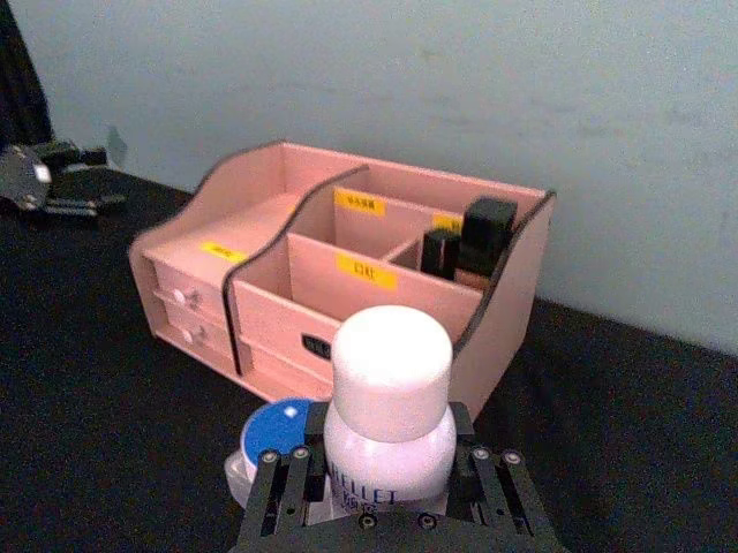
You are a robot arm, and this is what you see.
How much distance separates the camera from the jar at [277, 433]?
The camera is 24.4 centimeters from the jar at [277, 433].
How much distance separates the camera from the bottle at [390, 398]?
The camera is 11.4 centimeters from the bottle at [390, 398].
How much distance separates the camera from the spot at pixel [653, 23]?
The camera is 33.5 centimeters from the spot at pixel [653, 23].
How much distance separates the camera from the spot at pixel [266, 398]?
The camera is 33.7 centimeters from the spot at pixel [266, 398].
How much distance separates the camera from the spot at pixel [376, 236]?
The camera is 37.6 centimeters from the spot at pixel [376, 236].
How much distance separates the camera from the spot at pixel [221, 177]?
The camera is 41.7 centimeters from the spot at pixel [221, 177].
